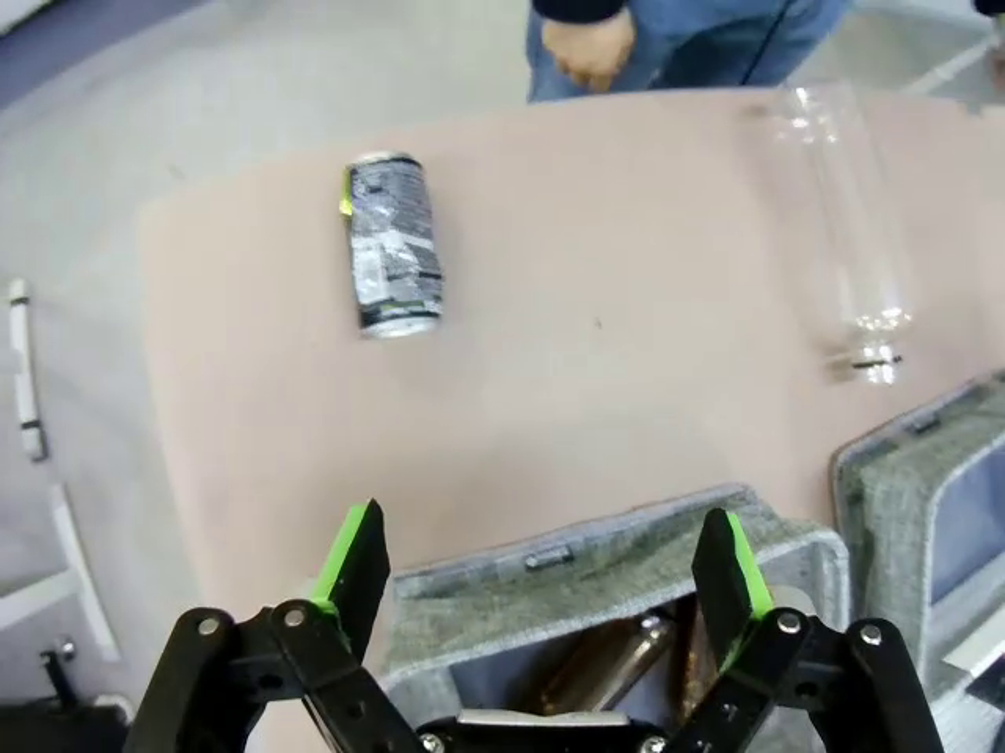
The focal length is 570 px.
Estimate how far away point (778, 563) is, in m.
0.35
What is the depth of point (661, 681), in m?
0.37
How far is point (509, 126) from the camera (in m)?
0.39
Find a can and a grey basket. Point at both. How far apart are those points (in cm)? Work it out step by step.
Can: pixel (385, 207), depth ≈ 33.2 cm
Grey basket: pixel (536, 592), depth ≈ 32.7 cm
Gap in the image plane ≈ 25.0 cm
Depth gap = 33.2 - 32.7 = 0.5 cm
Total distance = √(gap in the image plane² + depth gap²) = √(25.0² + 0.5²) = 25.0 cm
